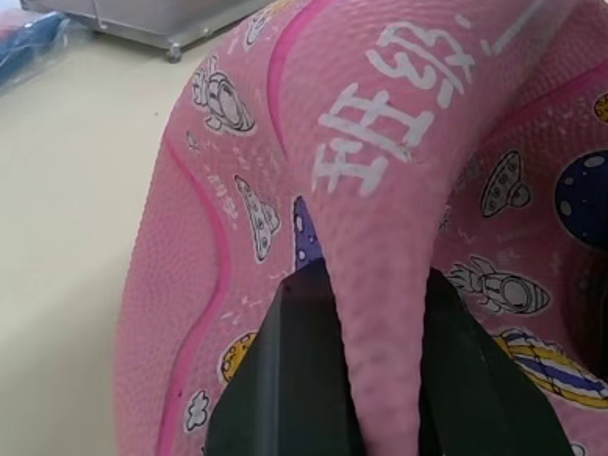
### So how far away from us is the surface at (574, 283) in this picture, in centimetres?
13.2 centimetres

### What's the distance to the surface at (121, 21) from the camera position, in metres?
0.508 metres

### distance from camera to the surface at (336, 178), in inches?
2.7 inches

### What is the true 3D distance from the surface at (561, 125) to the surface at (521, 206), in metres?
0.021 metres

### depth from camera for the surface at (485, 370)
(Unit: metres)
0.065 metres

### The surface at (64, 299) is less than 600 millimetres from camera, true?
yes

